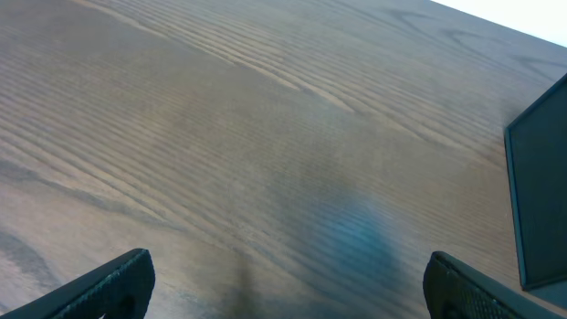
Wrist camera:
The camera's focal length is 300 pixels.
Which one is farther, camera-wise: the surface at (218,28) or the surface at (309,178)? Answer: the surface at (218,28)
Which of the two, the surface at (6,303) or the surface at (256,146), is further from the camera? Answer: the surface at (256,146)
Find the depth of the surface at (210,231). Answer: 21.0 cm
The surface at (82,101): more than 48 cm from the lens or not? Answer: no
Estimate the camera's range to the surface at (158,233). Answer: 20.4 cm
